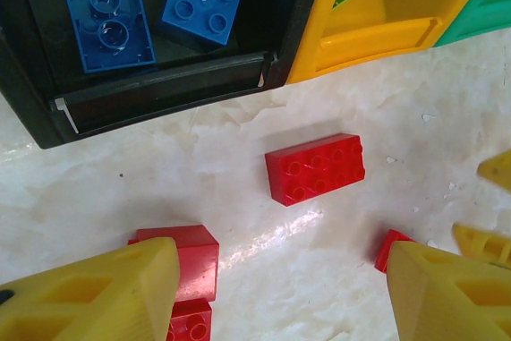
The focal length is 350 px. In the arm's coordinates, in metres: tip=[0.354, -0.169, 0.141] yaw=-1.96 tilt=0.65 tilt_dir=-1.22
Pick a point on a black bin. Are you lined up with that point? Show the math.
Black bin: at (161, 99)
Going straight down, the gripper lands at: (176, 180)
Error right in the image ≈ -0.014 m
Error up in the image ≈ 0.045 m
Image right, in the arm's axes = (cos(yaw), sin(yaw)) = (cos(-1.96), sin(-1.96)) = (-0.379, -0.925)
Image up, in the arm's axes = (-sin(yaw), cos(yaw)) = (0.925, -0.379)
Move = error right × image right + error up × image up = -0.014 × (-0.379, -0.925) + 0.045 × (0.925, -0.379) = (0.047, -0.004) m
New position = tip + move = (0.354, -0.169) + (0.047, -0.004) = (0.401, -0.173) m
Distance to move = √(0.047² + (-0.004)²) = 0.047 m
Lined up (within 0.02 m)? 0.047 ≥ 0.02, so no
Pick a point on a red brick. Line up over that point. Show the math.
Red brick: at (316, 169)
Going straight down, the gripper lands at: (176, 180)
Error right in the image ≈ 0.084 m
Error up in the image ≈ 0.004 m
Image right, in the arm's axes = (cos(yaw), sin(yaw)) = (cos(-1.96), sin(-1.96)) = (-0.379, -0.925)
Image up, in the arm's axes = (-sin(yaw), cos(yaw)) = (0.925, -0.379)
Move = error right × image right + error up × image up = 0.084 × (-0.379, -0.925) + 0.004 × (0.925, -0.379) = (-0.028, -0.079) m
New position = tip + move = (0.354, -0.169) + (-0.028, -0.079) = (0.326, -0.248) m
Distance to move = √((-0.028)² + (-0.079)²) = 0.084 m
Lined up before the move (within 0.02 m)? 0.084 ≥ 0.02, so no
